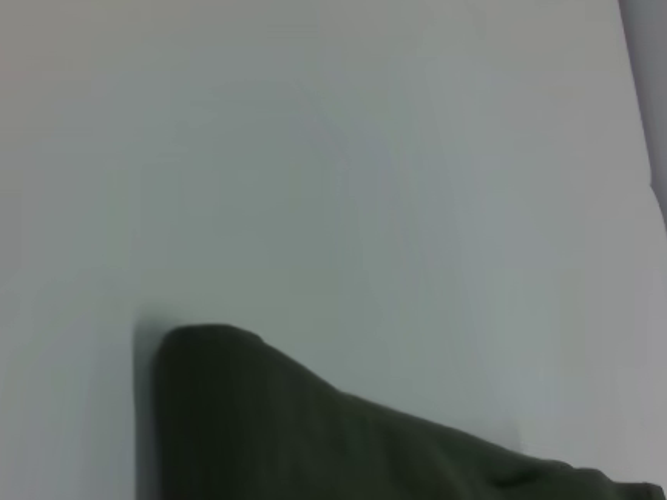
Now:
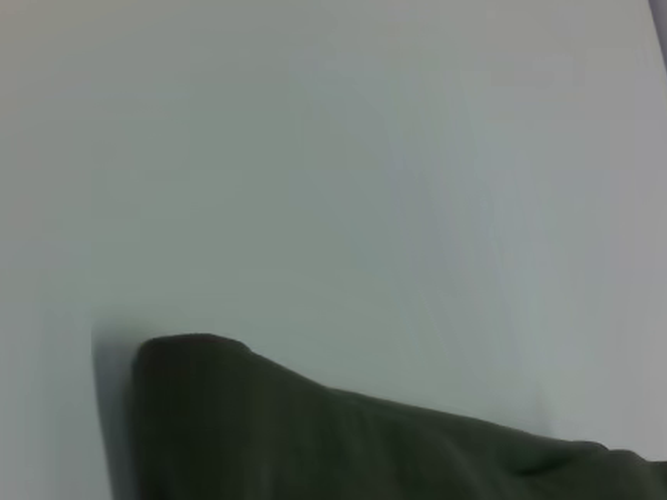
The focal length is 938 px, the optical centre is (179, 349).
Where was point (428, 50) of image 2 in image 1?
[430, 90]
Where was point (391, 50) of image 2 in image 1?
[398, 88]
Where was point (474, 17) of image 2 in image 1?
[472, 63]
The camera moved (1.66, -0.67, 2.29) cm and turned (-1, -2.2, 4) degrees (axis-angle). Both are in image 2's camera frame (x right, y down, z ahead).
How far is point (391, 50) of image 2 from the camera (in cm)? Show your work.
Match in image 1: (398, 88)
Lens distortion: small
Without the rotation = (398, 88) rotated by (1, 2.2, -4) degrees = (418, 52)
Shift in x = 418 - 391 = 27 px
Pixels from centre = 418 - 179 = 239 px
Depth = (focal length * move right - pixels from centre * move ahead) / shift = (938 * 1.66 - 239 * 2.29) / 27 = (1557.08 - 547.31) / 27 = 1009.77 / 27 = 37.4 cm
